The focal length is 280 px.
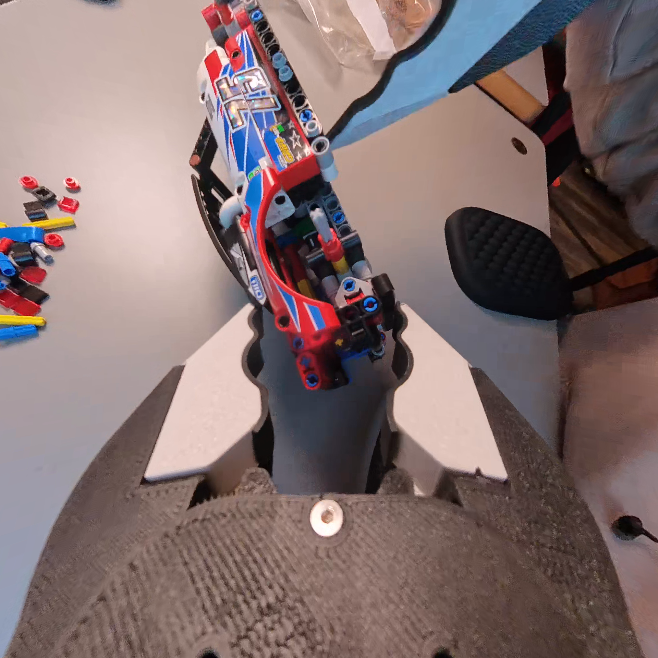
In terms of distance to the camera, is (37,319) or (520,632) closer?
(520,632)

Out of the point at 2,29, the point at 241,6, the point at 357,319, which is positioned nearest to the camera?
the point at 357,319

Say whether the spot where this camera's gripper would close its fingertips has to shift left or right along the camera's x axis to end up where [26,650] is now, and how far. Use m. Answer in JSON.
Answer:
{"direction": "left", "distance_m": 0.043}

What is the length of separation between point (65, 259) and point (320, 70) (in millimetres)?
335

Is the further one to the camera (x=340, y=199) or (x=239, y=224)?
(x=340, y=199)

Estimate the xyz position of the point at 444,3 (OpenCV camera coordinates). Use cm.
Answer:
(4.5, -12.7, 10.8)

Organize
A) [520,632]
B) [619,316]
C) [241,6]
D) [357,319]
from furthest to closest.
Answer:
[619,316], [241,6], [357,319], [520,632]

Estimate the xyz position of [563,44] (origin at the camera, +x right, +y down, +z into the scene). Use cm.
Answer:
(53.5, -64.9, 63.0)

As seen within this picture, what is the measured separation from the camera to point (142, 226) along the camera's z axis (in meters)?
0.188

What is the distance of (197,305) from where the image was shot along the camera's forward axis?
0.607ft

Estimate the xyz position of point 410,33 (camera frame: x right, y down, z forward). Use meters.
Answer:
(0.112, -0.405, 0.378)

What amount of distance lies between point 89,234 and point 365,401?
0.214 meters

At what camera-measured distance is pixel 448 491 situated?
6.2 centimetres

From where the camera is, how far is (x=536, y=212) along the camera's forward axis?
411 mm

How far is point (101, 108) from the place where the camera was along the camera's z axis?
0.667 ft

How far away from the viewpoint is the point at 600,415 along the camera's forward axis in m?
0.247

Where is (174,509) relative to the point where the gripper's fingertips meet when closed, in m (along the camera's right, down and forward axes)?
(-0.031, 0.050, -0.098)

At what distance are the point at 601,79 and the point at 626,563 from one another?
0.332m

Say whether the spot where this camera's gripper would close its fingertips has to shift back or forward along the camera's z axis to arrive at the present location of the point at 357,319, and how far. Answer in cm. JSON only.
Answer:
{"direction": "back", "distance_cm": 5.0}

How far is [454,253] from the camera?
0.963ft

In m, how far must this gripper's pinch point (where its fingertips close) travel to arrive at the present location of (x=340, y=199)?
0.159

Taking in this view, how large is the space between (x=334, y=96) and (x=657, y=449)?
1.454 ft

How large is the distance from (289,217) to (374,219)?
16.8 centimetres

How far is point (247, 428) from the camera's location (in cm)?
7.0

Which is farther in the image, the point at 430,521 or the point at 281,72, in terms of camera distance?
the point at 281,72

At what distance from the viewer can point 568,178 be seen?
7.761 ft

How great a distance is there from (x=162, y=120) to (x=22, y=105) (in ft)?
0.267
